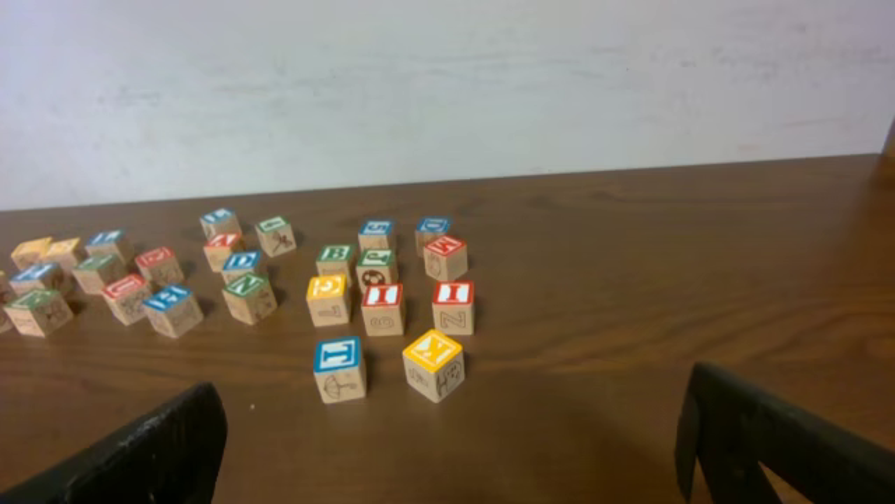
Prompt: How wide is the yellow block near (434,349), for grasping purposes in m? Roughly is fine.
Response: 0.03 meters

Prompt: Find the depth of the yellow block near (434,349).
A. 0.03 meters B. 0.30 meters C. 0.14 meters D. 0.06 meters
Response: B

